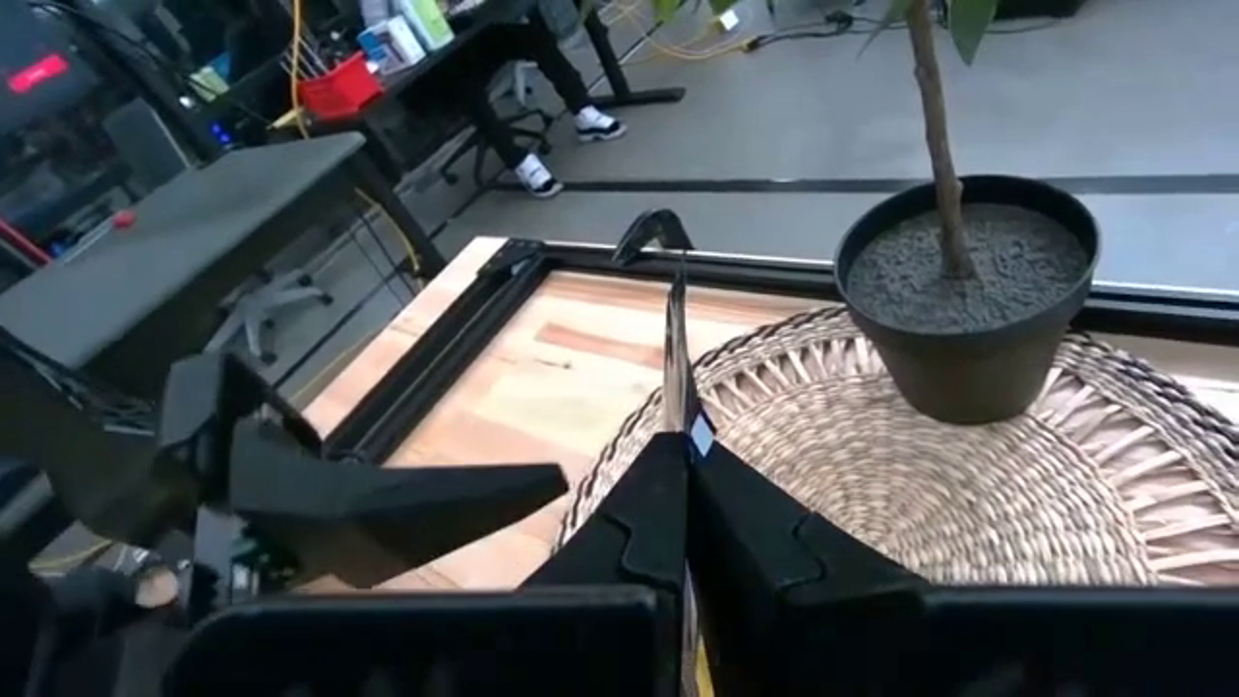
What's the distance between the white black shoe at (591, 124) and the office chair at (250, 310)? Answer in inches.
75.0

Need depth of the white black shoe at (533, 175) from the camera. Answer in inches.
116.5

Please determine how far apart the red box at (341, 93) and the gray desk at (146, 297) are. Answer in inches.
62.9

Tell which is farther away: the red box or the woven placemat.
red box

